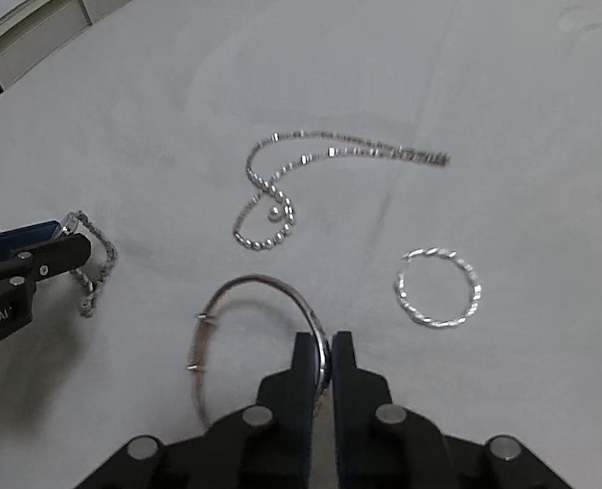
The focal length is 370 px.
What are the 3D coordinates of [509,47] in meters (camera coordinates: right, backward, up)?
(0.201, -0.284, 0.194)

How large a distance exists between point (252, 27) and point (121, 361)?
1.232ft

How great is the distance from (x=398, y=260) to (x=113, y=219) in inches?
6.98

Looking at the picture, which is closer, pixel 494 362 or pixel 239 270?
pixel 494 362

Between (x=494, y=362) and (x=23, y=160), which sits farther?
(x=23, y=160)

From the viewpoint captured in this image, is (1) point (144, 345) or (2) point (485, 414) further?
(1) point (144, 345)

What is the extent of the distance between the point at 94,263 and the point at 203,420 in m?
0.12

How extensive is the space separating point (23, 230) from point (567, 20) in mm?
610

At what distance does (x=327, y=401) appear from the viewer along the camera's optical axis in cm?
14.3

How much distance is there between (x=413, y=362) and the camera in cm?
14.1

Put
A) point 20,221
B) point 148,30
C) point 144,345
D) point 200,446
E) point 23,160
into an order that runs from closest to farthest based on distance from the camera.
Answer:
1. point 200,446
2. point 144,345
3. point 20,221
4. point 23,160
5. point 148,30

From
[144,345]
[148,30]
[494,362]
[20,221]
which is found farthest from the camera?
[148,30]

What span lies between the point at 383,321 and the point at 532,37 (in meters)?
0.36

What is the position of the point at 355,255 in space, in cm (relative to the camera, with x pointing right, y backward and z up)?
(2.6, -17.6, -0.5)

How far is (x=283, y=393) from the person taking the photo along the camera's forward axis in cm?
8.7

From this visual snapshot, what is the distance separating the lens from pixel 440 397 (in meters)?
0.13

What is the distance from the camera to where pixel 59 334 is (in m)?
0.18

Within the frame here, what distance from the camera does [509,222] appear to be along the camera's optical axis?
0.563ft

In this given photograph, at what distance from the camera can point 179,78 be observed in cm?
32.3

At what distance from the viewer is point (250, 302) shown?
17.1 centimetres

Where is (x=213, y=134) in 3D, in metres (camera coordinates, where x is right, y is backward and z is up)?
(-0.063, -0.252, 0.078)

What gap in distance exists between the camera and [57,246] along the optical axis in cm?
15.6
